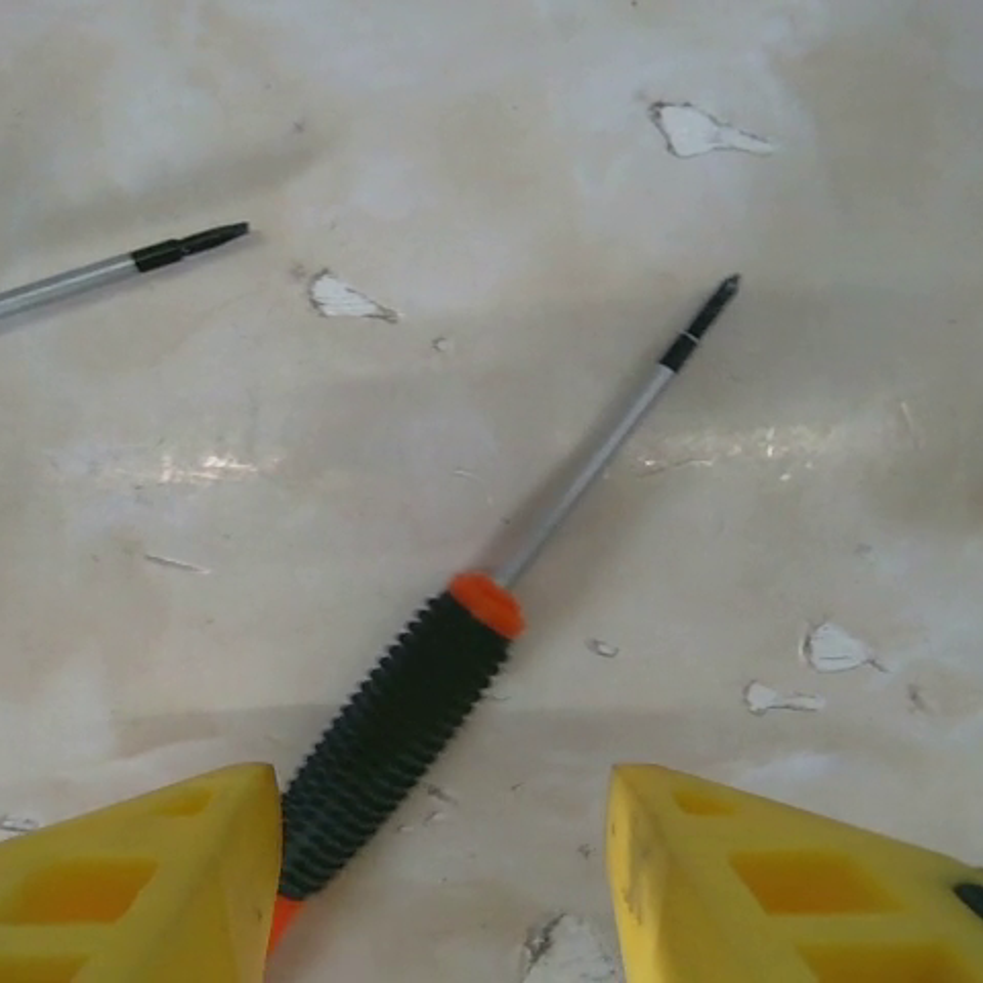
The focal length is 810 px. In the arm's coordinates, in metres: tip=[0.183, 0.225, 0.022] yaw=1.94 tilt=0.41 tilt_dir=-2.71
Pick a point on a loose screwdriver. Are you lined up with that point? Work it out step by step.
Loose screwdriver: at (400, 740)
Spot straight below the gripper: (446, 762)
Error right in the picture ≈ -0.006 m
Error up in the picture ≈ 0.004 m
Picture right, in the arm's axes = (cos(yaw), sin(yaw)) = (cos(1.94), sin(1.94)) = (-0.361, 0.933)
Picture up, in the arm's axes = (-sin(yaw), cos(yaw)) = (-0.933, -0.361)
Move = error right · picture right + error up · picture up = -0.006 · (-0.361, 0.933) + 0.004 · (-0.933, -0.361) = (-0.002, -0.007) m
Goal = tip + move = (0.183, 0.225) + (-0.002, -0.007) = (0.181, 0.218) m
Distance to move = √((-0.002)² + (-0.007)²) = 0.007 m
Lined up (within 0.02 m)? 0.007 < 0.02, so yes
